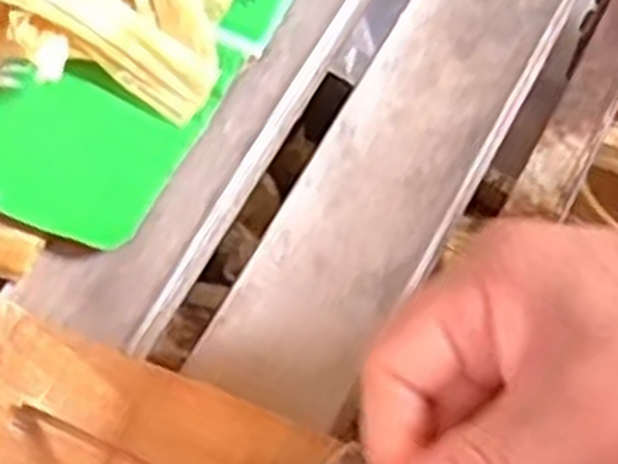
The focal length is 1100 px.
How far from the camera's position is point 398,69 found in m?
0.430

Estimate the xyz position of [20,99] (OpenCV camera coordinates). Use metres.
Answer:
(-0.111, -0.051, 0.424)

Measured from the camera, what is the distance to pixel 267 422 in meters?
0.347

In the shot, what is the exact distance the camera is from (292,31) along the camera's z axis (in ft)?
1.447

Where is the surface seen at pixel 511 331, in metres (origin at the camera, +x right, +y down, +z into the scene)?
(0.049, 0.024, 0.264)

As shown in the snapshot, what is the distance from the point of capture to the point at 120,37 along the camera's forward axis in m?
0.413

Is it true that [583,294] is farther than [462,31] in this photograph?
No

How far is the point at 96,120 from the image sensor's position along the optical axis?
417 millimetres

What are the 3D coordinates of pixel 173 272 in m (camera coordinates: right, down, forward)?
(-0.049, 0.014, 0.398)

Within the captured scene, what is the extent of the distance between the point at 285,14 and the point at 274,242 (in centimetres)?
9.8

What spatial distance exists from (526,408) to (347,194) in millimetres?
166

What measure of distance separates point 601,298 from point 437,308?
4.0 centimetres

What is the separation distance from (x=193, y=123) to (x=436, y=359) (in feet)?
0.575

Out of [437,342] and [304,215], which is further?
[304,215]

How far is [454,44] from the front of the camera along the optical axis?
1.423 feet

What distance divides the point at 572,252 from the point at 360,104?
0.577ft

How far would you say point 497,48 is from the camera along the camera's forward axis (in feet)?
1.415

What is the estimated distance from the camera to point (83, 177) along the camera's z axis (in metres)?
0.406

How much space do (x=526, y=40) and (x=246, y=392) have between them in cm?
17.5

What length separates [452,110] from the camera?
420mm
